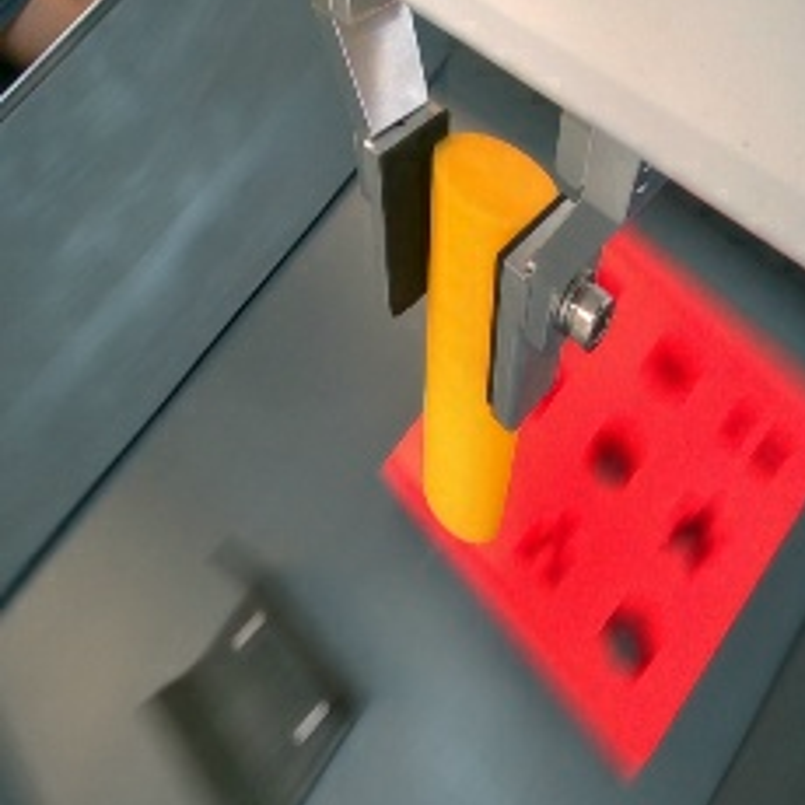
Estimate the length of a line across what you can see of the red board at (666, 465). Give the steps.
Real size: about 28.9 cm
Opposite edges: (502, 621), (784, 354)
Apparent size = sqrt((784 - 502)^2 + (621 - 354)^2) = 388 px
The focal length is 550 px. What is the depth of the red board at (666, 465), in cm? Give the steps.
Depth = focal length * real size / apparent size = 550 * 28.9 / 388 = 41.0 cm
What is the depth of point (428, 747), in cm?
39.8
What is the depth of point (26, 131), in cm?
44.3
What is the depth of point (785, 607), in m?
0.390
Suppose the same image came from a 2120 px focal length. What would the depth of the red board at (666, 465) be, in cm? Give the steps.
Depth = focal length * real size / apparent size = 2120 * 28.9 / 388 = 157.9 cm
